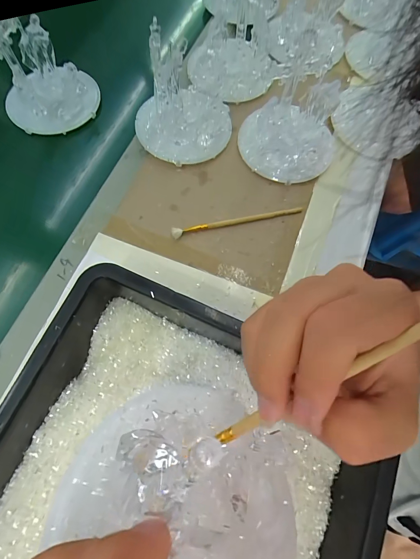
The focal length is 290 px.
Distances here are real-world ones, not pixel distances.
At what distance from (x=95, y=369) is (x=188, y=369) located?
0.285ft

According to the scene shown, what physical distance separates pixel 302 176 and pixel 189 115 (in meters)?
0.17

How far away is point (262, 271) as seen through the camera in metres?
0.35

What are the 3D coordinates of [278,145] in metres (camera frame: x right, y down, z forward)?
(0.092, -0.180, 0.390)

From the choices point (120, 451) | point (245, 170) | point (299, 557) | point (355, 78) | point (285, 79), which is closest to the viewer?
point (120, 451)

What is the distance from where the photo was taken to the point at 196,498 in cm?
14.7

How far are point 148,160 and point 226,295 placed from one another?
212 millimetres

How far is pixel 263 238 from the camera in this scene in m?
0.36

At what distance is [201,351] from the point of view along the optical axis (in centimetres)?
28.3

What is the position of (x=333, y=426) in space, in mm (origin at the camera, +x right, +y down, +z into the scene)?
(51, 61, 121)

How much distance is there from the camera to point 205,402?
18.6 cm

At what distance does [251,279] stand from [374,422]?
235 millimetres

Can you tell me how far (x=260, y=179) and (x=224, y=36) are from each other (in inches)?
9.43

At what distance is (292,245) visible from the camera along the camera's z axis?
358 millimetres

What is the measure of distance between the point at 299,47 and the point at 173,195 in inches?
8.15

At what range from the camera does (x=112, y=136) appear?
40.9cm

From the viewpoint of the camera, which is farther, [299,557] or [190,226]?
[190,226]

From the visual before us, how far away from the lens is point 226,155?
15.63 inches

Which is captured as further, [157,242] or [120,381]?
[157,242]

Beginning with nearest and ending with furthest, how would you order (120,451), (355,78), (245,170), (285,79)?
(120,451) → (285,79) → (245,170) → (355,78)

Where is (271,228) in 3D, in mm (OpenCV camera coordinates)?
(77, -64, 364)

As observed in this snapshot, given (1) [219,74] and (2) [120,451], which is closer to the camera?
(2) [120,451]

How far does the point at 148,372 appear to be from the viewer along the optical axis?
28.2 cm
